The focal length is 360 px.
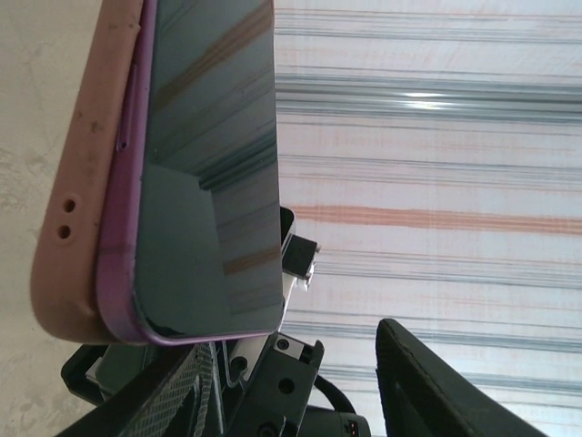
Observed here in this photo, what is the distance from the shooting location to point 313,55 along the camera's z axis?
2.158ft

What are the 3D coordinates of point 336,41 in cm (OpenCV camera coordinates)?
(8.6, -30.4, 61.5)

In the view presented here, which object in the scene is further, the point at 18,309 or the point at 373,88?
the point at 373,88

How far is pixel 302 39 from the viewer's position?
2.030 feet

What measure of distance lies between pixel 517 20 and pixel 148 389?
0.69m

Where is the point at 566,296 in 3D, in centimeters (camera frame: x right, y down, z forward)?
(53.4, 15.3, 67.1)

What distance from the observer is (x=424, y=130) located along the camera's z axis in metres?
0.74

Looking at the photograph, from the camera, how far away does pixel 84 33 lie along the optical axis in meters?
0.48

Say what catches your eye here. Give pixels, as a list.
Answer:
- case (82,182)

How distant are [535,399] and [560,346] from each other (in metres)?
0.11

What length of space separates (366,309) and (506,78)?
1.715ft

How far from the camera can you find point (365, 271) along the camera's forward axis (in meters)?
0.69

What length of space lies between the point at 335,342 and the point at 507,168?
498 millimetres

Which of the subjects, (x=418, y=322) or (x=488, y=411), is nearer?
(x=488, y=411)

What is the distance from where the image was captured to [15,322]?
0.39m

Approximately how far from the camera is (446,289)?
682 mm

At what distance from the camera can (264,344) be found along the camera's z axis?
165 millimetres
